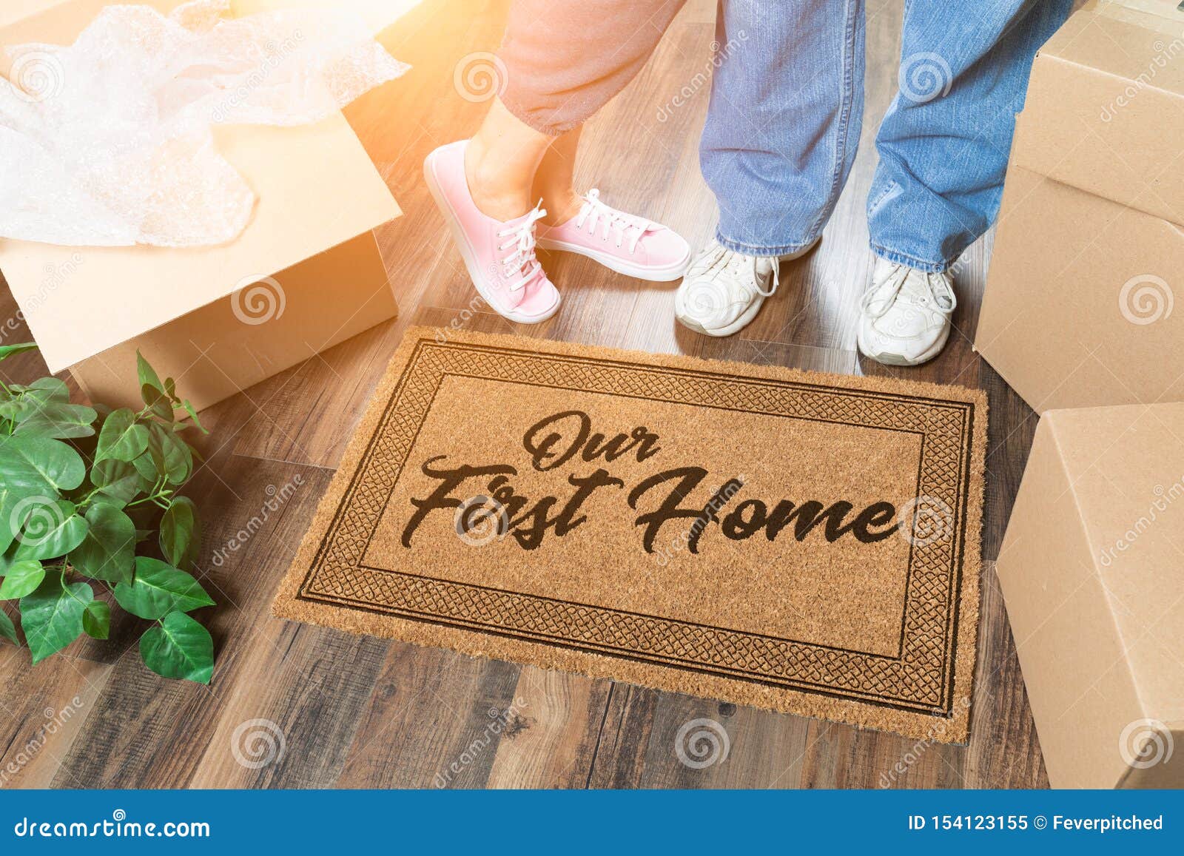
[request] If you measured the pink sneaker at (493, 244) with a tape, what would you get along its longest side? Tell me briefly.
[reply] Around 0.8 feet long.
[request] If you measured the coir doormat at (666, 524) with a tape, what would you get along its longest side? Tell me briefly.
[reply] About 2.3 feet.
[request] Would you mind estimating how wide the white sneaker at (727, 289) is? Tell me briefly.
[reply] Maybe 0.4 feet.
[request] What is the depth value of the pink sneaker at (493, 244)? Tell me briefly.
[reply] Somewhere near 5.1 feet.
